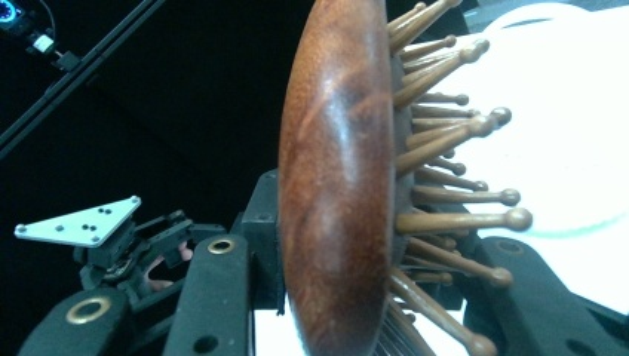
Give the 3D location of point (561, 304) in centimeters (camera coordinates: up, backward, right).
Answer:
(-2.3, -5.7, 4.4)

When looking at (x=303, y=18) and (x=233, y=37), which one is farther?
(x=303, y=18)

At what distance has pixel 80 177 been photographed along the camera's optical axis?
100.2 cm

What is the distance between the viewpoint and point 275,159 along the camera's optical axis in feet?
4.437

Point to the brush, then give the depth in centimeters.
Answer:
[337,184], 5.4 centimeters

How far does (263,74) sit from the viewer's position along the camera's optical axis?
1245 mm

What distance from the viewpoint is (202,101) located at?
3.771ft

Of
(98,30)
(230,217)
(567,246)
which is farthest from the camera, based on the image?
(230,217)

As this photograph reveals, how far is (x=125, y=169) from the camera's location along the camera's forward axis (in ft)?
3.511

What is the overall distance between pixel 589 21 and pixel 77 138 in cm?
117.8

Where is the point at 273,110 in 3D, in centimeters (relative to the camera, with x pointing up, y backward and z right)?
(27.0, -129.9, -16.2)

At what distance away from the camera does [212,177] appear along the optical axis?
4.050 feet

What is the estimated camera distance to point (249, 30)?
118.3 centimetres

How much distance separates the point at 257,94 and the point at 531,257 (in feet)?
4.115

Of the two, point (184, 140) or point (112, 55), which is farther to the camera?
point (184, 140)

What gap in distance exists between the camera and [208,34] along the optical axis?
1.108 m

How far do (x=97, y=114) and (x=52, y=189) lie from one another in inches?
10.25

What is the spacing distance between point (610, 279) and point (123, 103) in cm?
117.3
